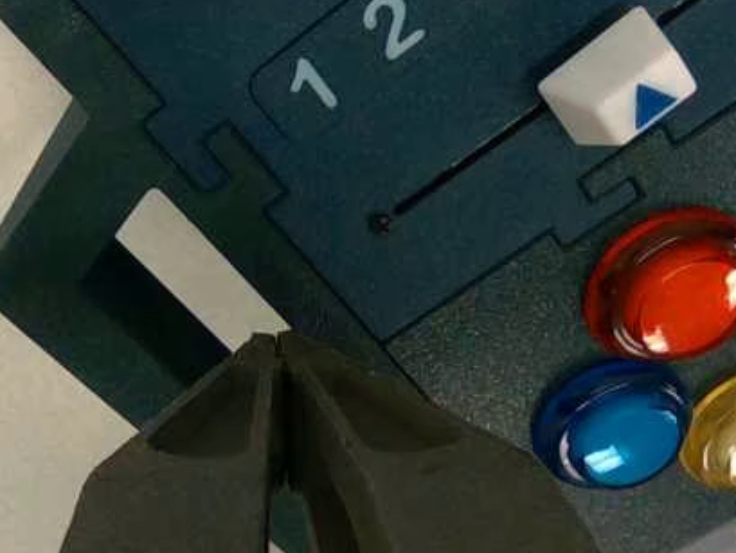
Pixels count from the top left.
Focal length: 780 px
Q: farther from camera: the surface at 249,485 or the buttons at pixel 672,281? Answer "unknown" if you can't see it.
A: The buttons at pixel 672,281 is the farther one.
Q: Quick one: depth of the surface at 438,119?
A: Roughly 0.14 m from the viewpoint.
